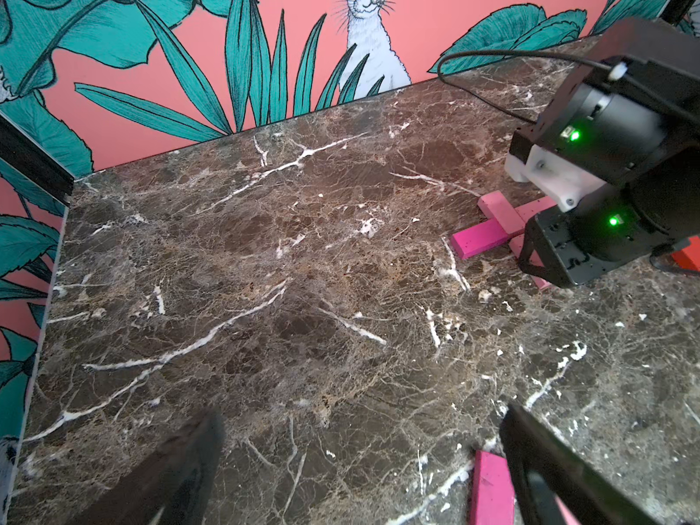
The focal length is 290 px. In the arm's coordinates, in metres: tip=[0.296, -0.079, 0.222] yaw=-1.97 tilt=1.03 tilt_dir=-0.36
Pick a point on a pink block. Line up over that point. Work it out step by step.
Pink block: pixel (485, 236)
Going straight down, the gripper lands at: (373, 441)
Offset right in the picture ≈ 0.141 m
Offset up in the picture ≈ 0.199 m
Picture right, in the arm's axes = (cos(yaw), sin(yaw)) = (cos(-1.97), sin(-1.97)) = (-0.389, -0.921)
Picture up, in the arm's axes = (-sin(yaw), cos(yaw)) = (0.921, -0.389)
Move = offset right × picture right + offset up × picture up = 0.141 × (-0.389, -0.921) + 0.199 × (0.921, -0.389) = (0.128, -0.207) m
New position = tip + move = (0.296, -0.079) + (0.128, -0.207) = (0.424, -0.286) m
Length of the move = √(0.128² + (-0.207)²) = 0.243 m
Lined up before moving (within 0.02 m)? 0.243 ≥ 0.02, so no
